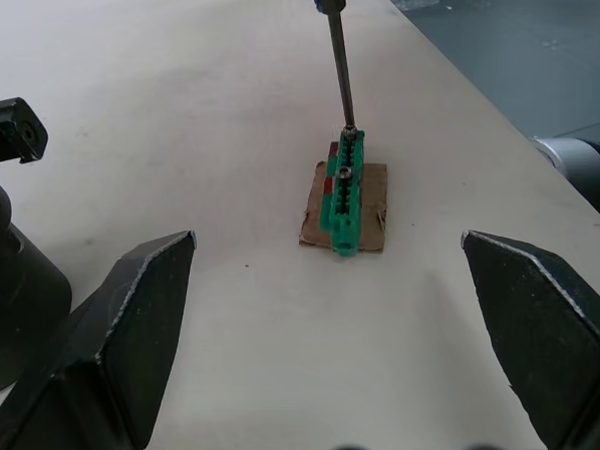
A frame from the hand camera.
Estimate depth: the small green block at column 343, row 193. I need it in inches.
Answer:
around 5.1 in
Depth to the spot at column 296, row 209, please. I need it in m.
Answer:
around 0.143 m
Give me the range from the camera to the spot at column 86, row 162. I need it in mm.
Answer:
around 177 mm
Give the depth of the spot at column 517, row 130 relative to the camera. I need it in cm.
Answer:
around 15.6 cm
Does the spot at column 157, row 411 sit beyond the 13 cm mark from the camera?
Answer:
no
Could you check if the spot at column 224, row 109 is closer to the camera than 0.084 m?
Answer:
no
